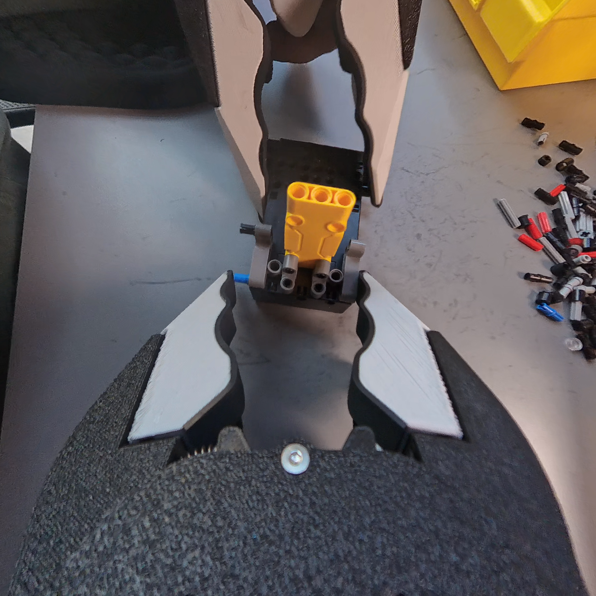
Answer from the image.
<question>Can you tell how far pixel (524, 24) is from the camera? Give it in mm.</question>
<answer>177 mm</answer>
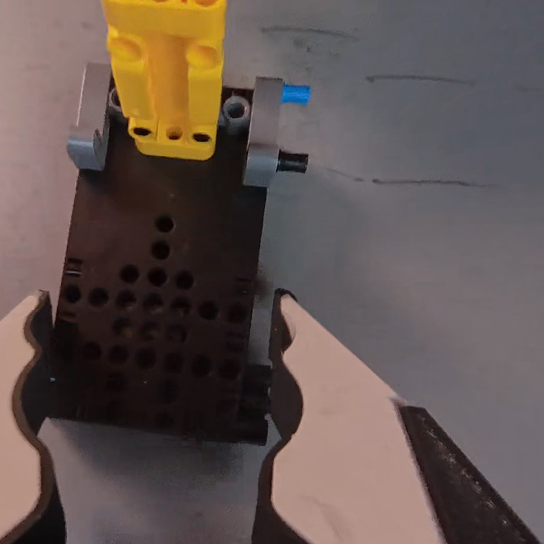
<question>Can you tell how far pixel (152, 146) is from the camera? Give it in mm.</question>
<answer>137 mm</answer>
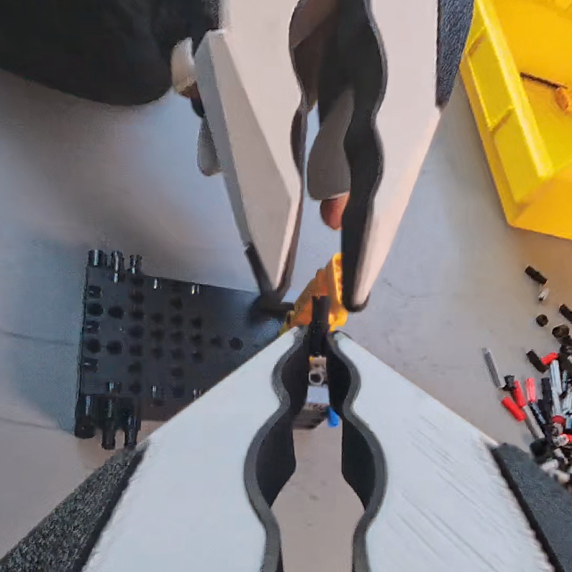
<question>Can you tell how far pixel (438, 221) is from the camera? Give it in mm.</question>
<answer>388 mm</answer>
